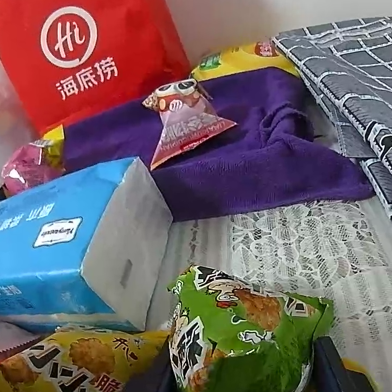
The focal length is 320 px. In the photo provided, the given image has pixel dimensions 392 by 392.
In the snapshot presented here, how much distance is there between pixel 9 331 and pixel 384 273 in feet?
0.683

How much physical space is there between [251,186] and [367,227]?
0.071 metres

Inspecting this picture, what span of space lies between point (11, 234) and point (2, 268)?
0.024 metres

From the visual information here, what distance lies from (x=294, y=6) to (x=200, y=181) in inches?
14.55

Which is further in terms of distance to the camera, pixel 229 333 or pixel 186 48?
pixel 186 48

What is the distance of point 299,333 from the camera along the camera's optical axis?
0.298ft

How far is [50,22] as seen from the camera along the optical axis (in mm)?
335

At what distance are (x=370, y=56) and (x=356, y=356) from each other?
1.093 ft

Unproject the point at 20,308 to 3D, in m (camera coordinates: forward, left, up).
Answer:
(0.150, 0.100, -0.055)

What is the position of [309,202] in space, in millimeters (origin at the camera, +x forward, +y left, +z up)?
(186, -69, -3)

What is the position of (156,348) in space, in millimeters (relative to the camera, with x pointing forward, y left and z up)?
(123, 19, -63)

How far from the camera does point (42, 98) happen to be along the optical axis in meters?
0.405

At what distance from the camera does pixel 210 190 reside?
0.194 meters

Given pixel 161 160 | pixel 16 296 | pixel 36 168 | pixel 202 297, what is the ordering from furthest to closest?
pixel 36 168, pixel 161 160, pixel 16 296, pixel 202 297

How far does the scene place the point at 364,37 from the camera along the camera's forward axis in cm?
32.2

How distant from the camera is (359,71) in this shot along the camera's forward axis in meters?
0.267

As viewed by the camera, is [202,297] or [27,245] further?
[27,245]

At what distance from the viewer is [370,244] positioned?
0.145 metres

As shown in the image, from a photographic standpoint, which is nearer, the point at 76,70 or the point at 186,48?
the point at 76,70

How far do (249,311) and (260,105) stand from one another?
0.846 ft

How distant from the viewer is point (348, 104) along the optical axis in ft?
0.595

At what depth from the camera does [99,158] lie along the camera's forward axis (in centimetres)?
36.0

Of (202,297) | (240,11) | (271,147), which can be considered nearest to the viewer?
(202,297)
